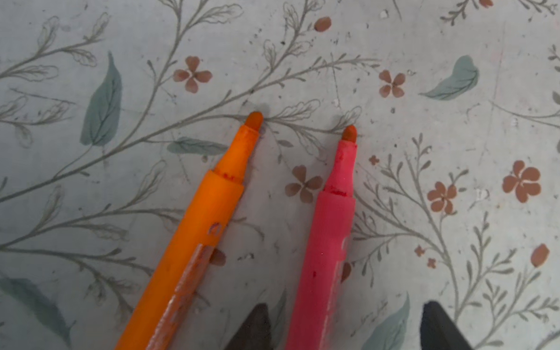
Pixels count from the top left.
* **the pink pen at column 328, row 248 range from camera:** 11.7 centimeters
* **the surface at column 205, row 75 depth estimate:** 13.7 centimeters
* **distance the surface at column 410, row 144 to the pink pen at column 328, row 248:** 5.2 centimeters
* **the surface at column 474, row 13 → the surface at column 481, row 32 length:** 0.9 centimeters
* **estimated depth of the surface at column 277, row 170:** 13.2 centimeters
* **lens-to-surface at column 42, row 249 distance:** 14.3 centimeters
